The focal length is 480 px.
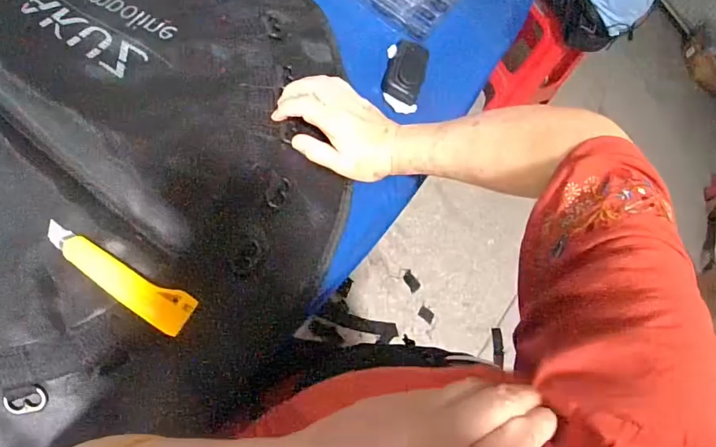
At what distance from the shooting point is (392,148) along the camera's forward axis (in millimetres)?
524

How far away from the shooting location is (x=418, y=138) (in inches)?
19.47

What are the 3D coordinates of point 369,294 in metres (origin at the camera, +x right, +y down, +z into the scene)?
(0.037, 0.191, 1.313)

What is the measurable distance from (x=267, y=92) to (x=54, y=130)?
0.24 m

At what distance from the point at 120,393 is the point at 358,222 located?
11.70 inches

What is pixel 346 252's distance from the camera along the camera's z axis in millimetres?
515

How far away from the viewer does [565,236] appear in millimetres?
307

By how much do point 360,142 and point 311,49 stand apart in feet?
0.49

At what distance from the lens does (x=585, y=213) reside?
0.985 feet

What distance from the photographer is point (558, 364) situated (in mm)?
218

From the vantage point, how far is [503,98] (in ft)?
5.62

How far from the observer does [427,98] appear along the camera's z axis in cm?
62.3

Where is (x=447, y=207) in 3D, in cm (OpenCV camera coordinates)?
(28.5, -4.2, 150.9)

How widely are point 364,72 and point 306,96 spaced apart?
0.12 meters

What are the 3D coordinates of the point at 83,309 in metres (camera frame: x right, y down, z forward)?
(-0.237, 0.085, 0.375)

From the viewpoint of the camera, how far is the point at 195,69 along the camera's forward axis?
19.78 inches

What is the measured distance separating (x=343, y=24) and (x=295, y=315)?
37.6 cm
